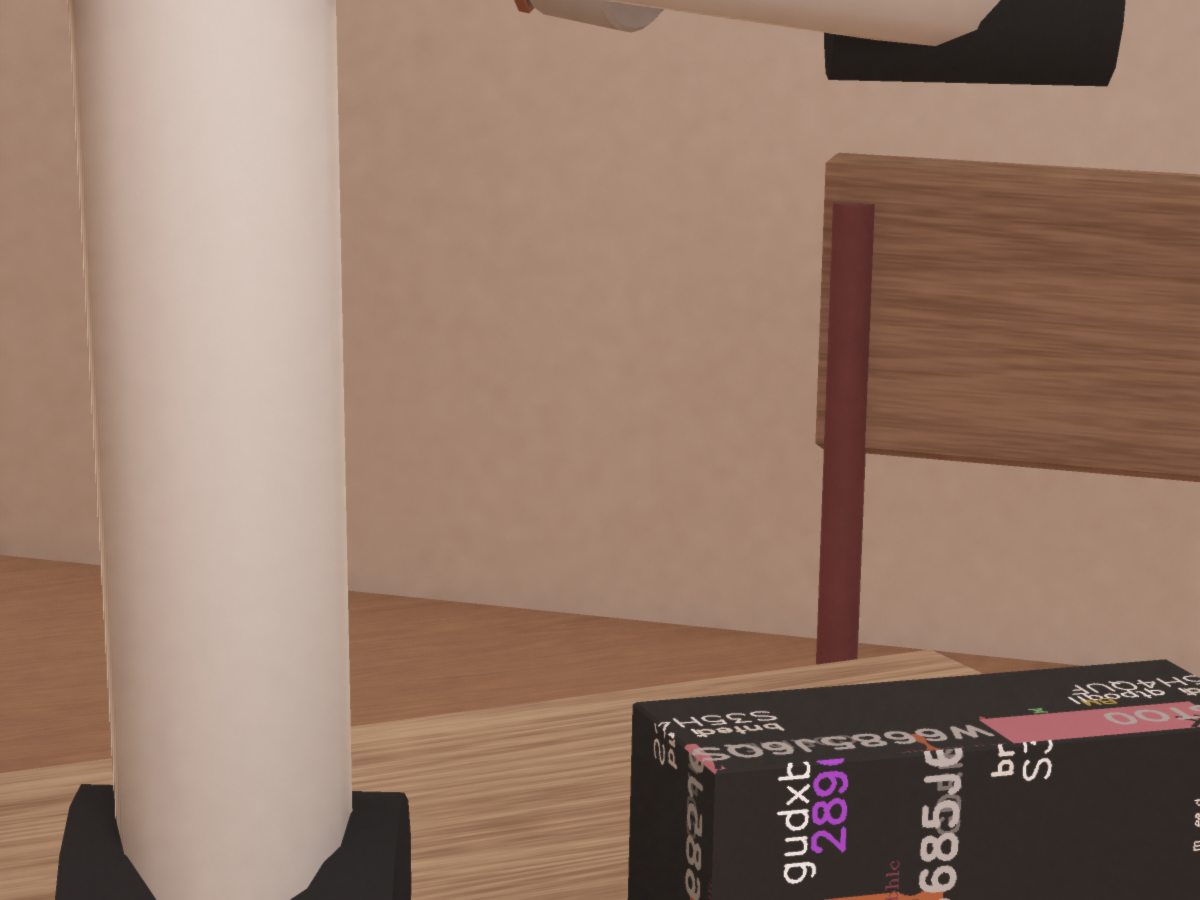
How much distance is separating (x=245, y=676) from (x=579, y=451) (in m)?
3.371

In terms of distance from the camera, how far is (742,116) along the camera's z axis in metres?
4.064

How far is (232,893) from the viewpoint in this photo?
87.5 centimetres

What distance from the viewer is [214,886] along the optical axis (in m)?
0.874

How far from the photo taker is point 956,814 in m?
0.802

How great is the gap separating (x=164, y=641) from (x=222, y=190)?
126 mm

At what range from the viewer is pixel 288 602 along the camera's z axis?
2.763ft

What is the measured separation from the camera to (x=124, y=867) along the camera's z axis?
34.87 inches

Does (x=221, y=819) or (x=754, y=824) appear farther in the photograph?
(x=221, y=819)

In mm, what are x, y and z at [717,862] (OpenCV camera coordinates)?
(28, 97, 784)

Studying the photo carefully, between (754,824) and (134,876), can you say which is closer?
(754,824)

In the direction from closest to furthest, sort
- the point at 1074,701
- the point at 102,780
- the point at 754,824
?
1. the point at 754,824
2. the point at 1074,701
3. the point at 102,780

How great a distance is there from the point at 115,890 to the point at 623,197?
3.279 m

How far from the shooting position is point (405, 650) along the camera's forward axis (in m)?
4.081

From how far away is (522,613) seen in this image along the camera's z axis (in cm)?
425.8

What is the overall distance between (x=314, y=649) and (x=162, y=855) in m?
0.071

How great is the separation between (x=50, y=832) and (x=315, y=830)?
1.431ft

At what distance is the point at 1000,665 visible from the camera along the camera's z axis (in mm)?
4073

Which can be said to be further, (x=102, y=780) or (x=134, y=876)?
(x=102, y=780)

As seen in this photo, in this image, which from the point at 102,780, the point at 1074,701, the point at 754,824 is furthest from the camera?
the point at 102,780

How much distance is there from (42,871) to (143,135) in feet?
1.740

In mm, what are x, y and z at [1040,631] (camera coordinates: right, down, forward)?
(539, 222, 4087)

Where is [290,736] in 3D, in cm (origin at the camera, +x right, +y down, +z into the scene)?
(-8.0, 7.4, 86.0)
